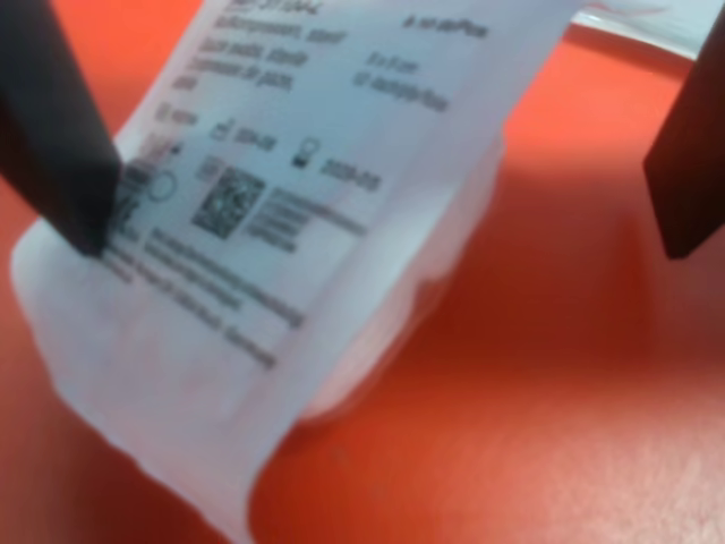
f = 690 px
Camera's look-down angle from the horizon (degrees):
59°
